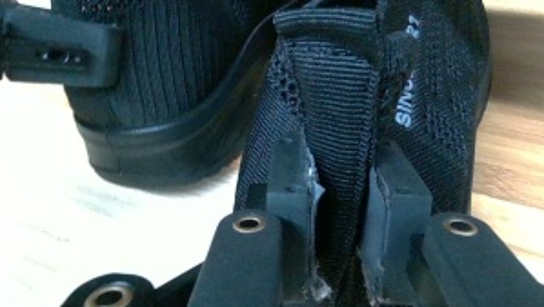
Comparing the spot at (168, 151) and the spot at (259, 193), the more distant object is the spot at (168, 151).
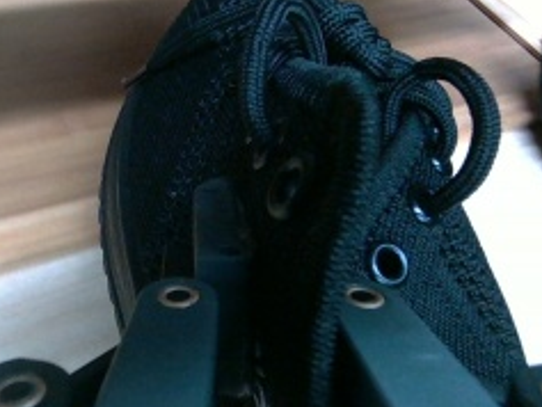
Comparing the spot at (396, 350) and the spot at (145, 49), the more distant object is the spot at (145, 49).
